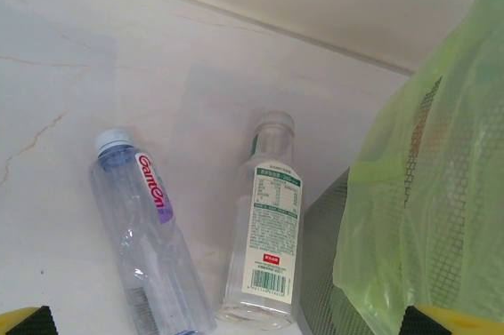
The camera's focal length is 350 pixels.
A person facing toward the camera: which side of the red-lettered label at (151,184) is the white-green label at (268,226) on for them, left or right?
left

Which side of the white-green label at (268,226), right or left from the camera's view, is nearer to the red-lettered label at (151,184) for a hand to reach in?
left

